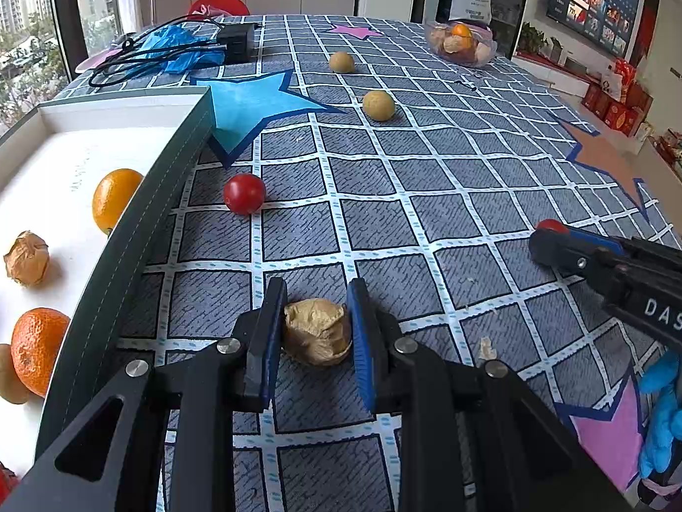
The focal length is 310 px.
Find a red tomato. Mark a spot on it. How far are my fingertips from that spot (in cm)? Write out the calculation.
Where the fingertips would meet: at (315, 291), depth ≈ 13.1 cm
Red tomato: at (244, 189), depth ≈ 15.1 cm
Forward = object depth - fingertip depth = 15.1 - 13.1 = 2.0 cm
Right of the fingertips ≈ -3.6 cm
Down from the fingertips ≈ -4.6 cm
Distance = √(forward² + right² + down²) = √(2.0² + (-3.6)² + (-4.6)²) = 6.2 cm
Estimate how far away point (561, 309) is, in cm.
12.1
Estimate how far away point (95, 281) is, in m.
0.091
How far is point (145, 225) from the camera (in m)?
0.130
